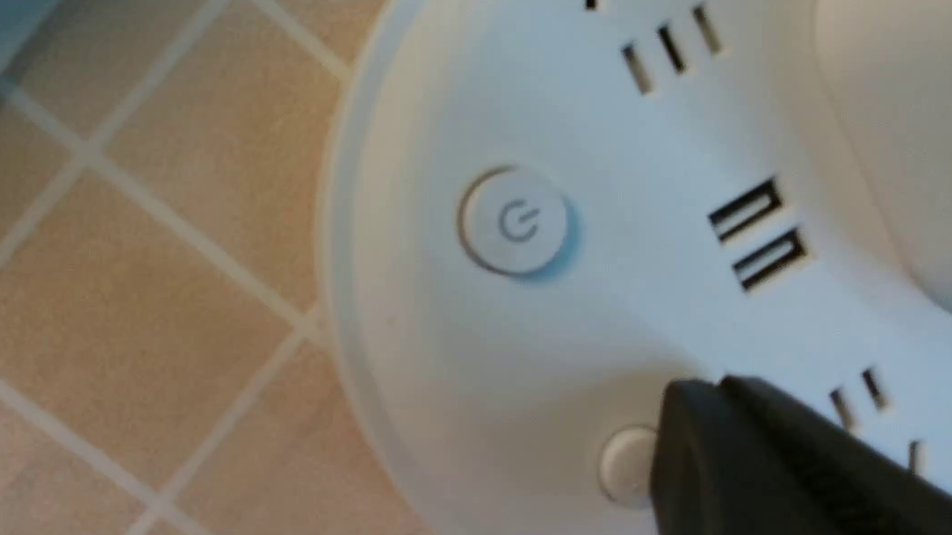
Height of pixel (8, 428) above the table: 0.0 inches
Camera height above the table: 5.7 inches
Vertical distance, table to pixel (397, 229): 1.2 inches
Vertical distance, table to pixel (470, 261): 1.3 inches
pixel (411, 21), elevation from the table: 1.1 inches
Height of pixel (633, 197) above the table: 1.3 inches
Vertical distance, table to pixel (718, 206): 1.3 inches
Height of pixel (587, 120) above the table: 1.3 inches
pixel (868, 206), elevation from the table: 1.4 inches
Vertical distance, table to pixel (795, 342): 1.3 inches
